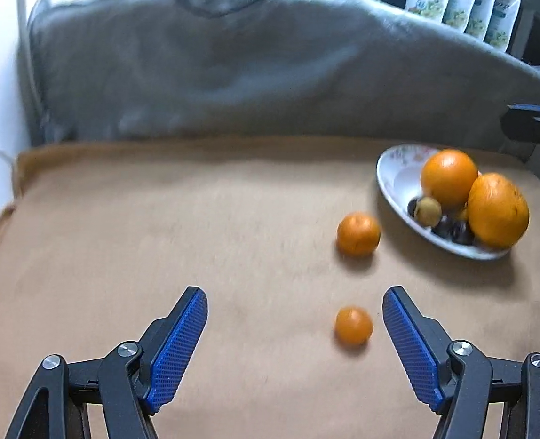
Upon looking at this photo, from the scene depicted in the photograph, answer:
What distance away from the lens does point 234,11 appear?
0.23m

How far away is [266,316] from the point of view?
0.644 ft

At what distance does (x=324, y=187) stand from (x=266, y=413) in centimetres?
22.4

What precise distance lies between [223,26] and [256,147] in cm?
14.4

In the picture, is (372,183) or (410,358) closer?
(410,358)

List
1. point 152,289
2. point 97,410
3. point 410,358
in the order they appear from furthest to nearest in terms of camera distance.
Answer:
point 152,289
point 97,410
point 410,358

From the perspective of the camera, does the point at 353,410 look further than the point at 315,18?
No

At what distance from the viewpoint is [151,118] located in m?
0.30

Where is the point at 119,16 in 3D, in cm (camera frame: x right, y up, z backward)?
(-16.6, 21.2, -22.0)

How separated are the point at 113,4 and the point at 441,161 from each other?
1.287 ft

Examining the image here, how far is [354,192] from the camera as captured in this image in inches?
11.62

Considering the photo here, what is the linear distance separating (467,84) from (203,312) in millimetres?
412

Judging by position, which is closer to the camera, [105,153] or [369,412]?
[369,412]

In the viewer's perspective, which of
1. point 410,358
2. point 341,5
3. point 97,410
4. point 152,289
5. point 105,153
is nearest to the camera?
point 410,358

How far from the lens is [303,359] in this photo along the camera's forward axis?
17.4 cm

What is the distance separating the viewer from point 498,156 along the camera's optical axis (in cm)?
37.7

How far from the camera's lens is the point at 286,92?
0.925 ft

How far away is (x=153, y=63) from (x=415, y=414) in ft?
1.25

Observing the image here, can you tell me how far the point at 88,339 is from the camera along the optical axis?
166mm

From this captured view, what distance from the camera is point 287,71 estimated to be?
0.894 ft

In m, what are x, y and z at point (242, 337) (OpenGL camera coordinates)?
(-0.019, -0.079, -0.184)

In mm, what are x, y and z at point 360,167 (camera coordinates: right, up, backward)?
(105, 61, -325)

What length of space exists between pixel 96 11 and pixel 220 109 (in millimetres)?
196
